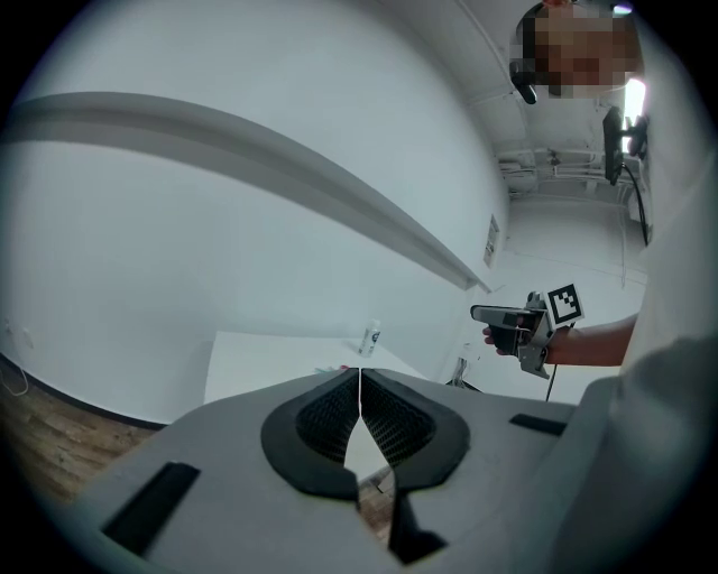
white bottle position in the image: <369, 338>
